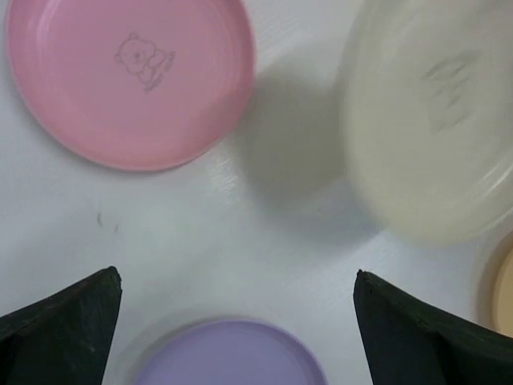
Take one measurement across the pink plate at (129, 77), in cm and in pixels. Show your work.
True size ≈ 19.3 cm
Edges: (14, 81), (253, 81)
Apparent size = 253 - 14 = 239 px
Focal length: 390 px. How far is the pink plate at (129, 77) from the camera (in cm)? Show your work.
Distance = focal length × true size / apparent size = 390 × 19.3 / 239 = 31.5 cm
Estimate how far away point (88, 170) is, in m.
0.34
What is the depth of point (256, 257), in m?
0.38
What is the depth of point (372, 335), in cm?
12.6
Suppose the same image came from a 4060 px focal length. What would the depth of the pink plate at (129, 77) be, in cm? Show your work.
Distance = focal length × true size / apparent size = 4060 × 19.3 / 239 = 327.9 cm
